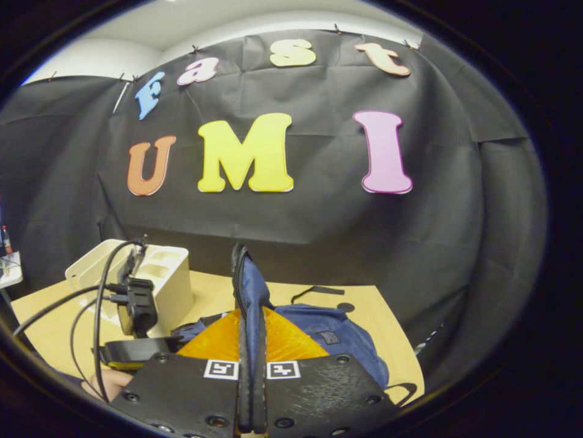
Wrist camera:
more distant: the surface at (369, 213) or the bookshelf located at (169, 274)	The surface at (369, 213)
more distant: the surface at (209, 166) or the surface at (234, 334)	The surface at (209, 166)
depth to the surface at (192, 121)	65.1 centimetres
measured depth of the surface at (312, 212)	62.0 centimetres
